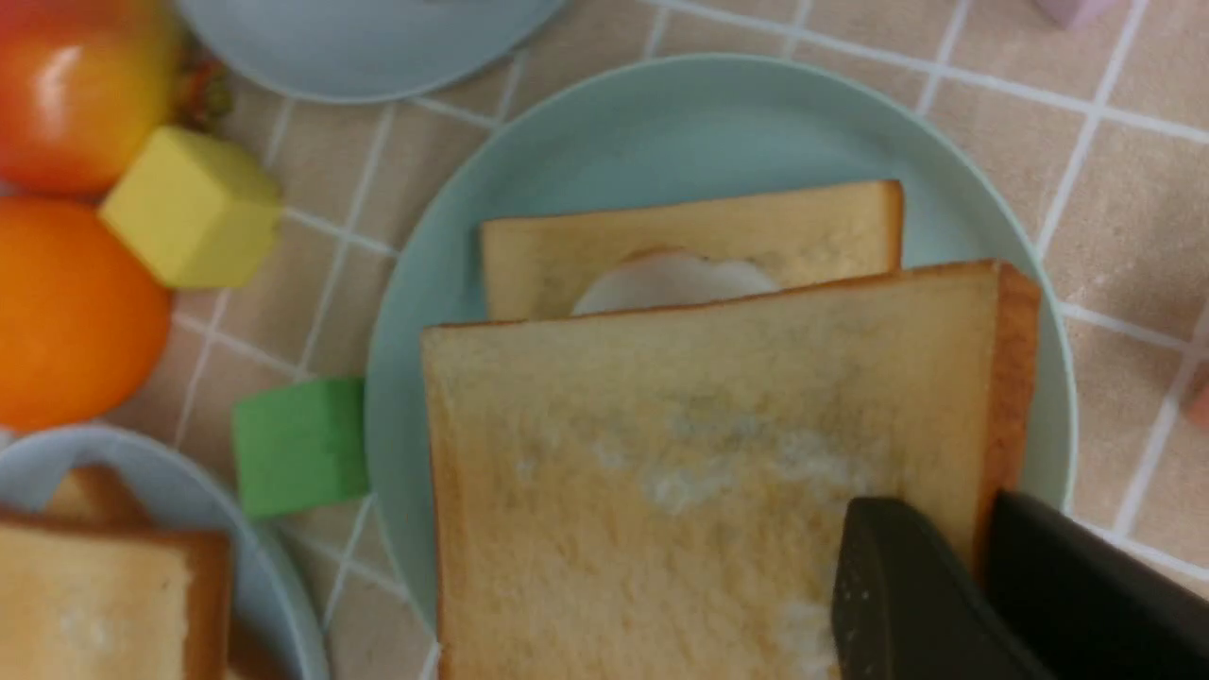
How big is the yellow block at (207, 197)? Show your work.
True size ≈ 5.3 cm
Edge pixels: (153, 273), (242, 149)
Size in pixels = sqrt((242 - 153)^2 + (273 - 149)^2) = 153 px
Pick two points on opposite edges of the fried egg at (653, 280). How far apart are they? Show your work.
True size ≈ 4.3 cm
Edge pixels: (590, 286), (763, 270)
Size in pixels = sqrt((763 - 590)^2 + (286 - 270)^2) = 174 px
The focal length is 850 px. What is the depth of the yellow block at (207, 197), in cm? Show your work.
Depth = focal length * true size / size in pixels = 850 * 5.3 / 153 = 29.4 cm
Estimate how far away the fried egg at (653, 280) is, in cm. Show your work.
Depth = focal length * true size / size in pixels = 850 * 4.3 / 174 = 21.0 cm
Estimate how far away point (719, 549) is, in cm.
12.8
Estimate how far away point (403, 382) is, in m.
0.262
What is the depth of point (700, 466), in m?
0.129
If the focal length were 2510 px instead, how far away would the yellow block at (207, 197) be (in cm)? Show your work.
Depth = focal length * true size / size in pixels = 2510 * 5.3 / 153 = 86.9 cm
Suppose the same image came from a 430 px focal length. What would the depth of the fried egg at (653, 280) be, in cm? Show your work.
Depth = focal length * true size / size in pixels = 430 * 4.3 / 174 = 10.6 cm
